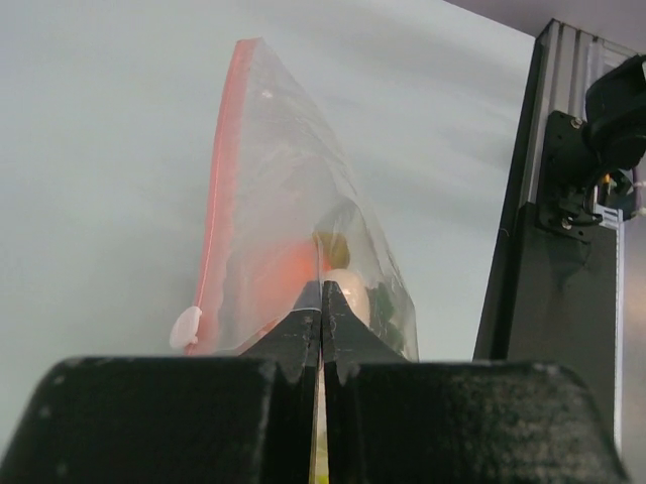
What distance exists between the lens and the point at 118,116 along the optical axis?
445mm

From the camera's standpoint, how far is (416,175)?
1.562 ft

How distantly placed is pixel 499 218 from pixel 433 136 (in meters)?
0.13

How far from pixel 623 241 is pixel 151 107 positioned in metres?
0.59

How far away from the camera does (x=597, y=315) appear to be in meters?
0.43

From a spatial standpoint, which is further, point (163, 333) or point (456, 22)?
point (456, 22)

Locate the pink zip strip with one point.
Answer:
[224, 171]

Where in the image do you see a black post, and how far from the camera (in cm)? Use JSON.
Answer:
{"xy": [546, 253], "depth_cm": 45.6}

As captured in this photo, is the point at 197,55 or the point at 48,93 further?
the point at 197,55

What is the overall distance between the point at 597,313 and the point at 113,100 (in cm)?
60.1

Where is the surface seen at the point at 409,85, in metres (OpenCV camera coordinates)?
(0.117, -0.211, 0.539)

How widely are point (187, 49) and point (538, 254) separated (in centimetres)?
50.1

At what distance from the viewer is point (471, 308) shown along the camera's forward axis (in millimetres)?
417

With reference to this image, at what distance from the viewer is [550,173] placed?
49.8cm

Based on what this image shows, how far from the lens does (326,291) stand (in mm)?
129

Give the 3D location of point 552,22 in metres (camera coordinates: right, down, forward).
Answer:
(0.382, -0.360, 0.652)

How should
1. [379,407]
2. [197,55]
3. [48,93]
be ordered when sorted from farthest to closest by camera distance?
1. [197,55]
2. [48,93]
3. [379,407]

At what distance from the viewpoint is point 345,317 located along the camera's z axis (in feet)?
0.35

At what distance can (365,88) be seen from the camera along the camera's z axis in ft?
1.72
